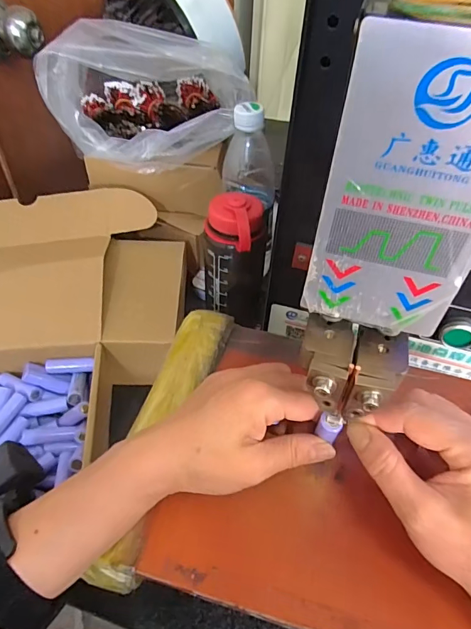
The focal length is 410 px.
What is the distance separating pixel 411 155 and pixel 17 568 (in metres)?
0.260

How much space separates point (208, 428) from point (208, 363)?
3.94 inches

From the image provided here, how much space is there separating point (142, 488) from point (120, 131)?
1.469 feet

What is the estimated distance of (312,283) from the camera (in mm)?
206

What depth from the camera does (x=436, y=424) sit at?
221mm

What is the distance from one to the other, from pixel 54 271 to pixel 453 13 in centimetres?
51.5

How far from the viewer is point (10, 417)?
1.245ft

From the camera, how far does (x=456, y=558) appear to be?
20.3 centimetres

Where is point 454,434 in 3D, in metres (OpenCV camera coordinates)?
(0.114, 0.063, 0.214)

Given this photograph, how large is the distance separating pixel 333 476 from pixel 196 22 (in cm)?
70.4

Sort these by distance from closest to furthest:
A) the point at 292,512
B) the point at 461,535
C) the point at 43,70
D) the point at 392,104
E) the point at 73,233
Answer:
1. the point at 392,104
2. the point at 461,535
3. the point at 292,512
4. the point at 43,70
5. the point at 73,233

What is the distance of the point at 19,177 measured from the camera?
2.076 feet

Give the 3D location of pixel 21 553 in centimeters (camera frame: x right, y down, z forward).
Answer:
(-10.8, 12.1, 20.9)

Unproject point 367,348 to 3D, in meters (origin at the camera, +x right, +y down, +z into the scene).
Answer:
(0.073, 0.019, 0.230)

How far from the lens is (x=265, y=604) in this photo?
22.6 centimetres

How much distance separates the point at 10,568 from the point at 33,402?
21.4 centimetres

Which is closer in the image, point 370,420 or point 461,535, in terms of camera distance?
point 461,535

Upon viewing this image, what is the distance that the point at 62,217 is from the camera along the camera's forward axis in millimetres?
552

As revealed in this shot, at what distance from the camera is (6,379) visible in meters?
0.413

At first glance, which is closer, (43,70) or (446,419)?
(446,419)

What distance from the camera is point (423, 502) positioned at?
0.691ft

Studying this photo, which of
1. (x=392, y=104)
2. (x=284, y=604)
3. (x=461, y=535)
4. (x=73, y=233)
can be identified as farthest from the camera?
(x=73, y=233)

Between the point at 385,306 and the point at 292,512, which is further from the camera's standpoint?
the point at 292,512
